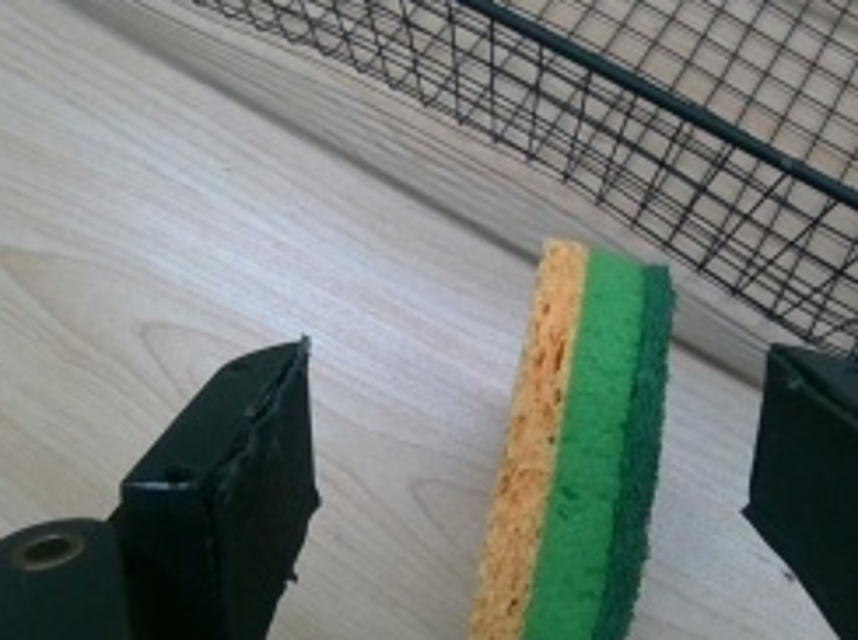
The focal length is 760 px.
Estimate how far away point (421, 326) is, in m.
0.23
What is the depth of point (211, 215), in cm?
24.7
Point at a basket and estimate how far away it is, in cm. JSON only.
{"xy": [842, 103], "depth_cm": 25.5}
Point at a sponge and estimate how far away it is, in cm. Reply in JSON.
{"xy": [576, 487], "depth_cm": 12.2}
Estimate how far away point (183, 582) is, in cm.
7.0
